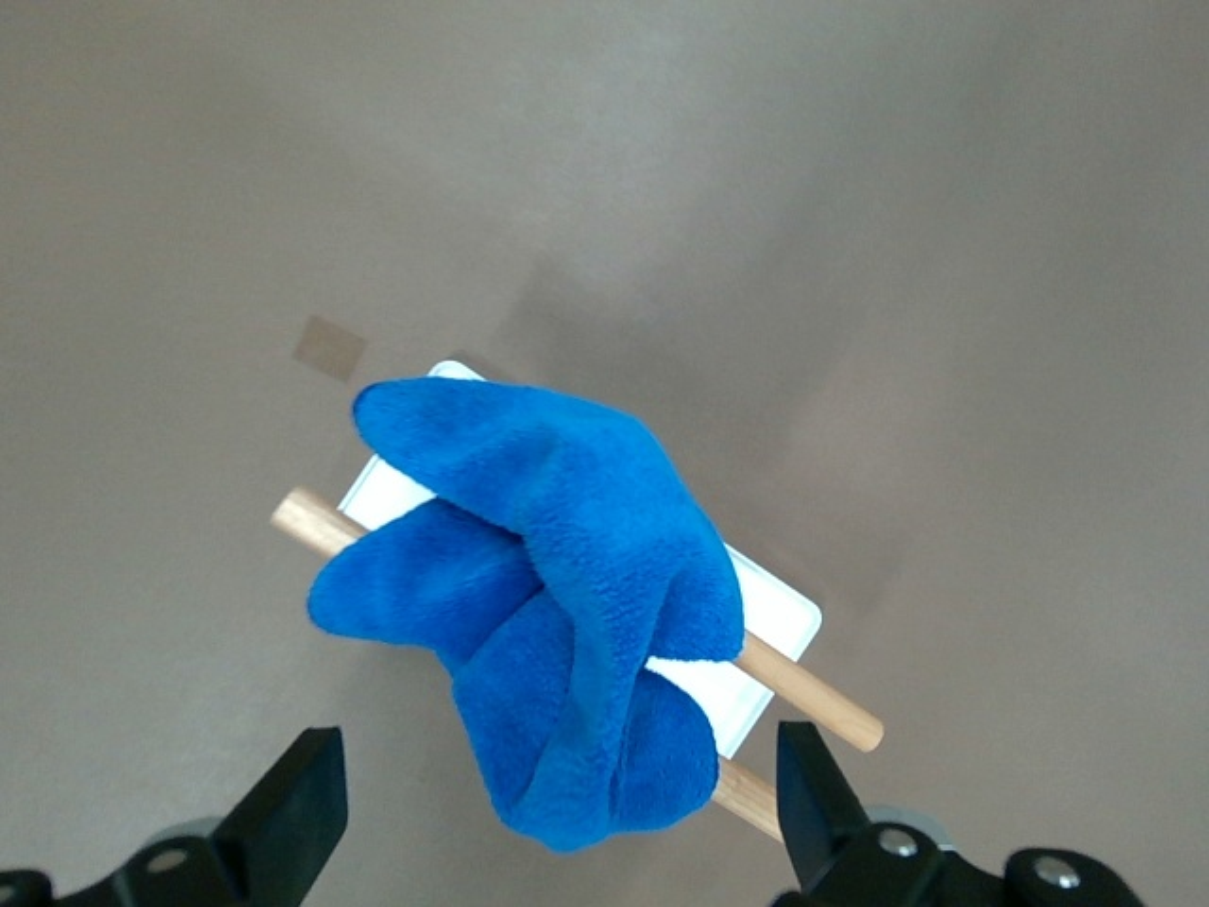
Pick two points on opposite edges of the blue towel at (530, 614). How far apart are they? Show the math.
Real size ≈ 12.3 cm
Opposite edges: (326, 567), (720, 659)
Apparent size = sqrt((720 - 326)^2 + (659 - 567)^2) = 405 px
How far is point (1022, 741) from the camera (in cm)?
41.4
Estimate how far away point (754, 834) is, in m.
0.40
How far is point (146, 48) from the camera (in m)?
0.34
